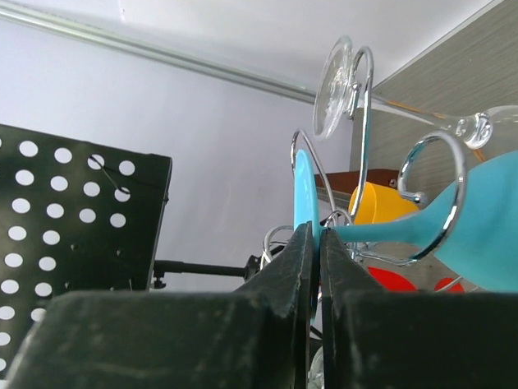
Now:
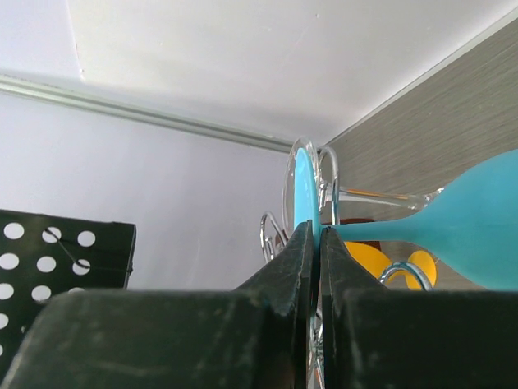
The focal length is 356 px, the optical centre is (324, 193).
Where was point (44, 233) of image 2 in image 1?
[89, 159]
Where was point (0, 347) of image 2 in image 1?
[53, 261]
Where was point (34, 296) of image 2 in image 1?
[81, 218]
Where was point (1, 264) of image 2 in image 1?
[52, 186]
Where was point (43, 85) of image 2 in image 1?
[86, 25]
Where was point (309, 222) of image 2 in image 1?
on the gripper
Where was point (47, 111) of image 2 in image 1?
[90, 52]
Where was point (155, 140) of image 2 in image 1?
[190, 85]
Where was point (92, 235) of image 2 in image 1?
[132, 165]
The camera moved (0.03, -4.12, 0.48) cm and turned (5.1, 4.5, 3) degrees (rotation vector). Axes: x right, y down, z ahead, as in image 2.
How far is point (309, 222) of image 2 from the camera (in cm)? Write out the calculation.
Match in image 1: it moves with the camera, so can't triangulate
Estimated depth ≈ 14.0 cm
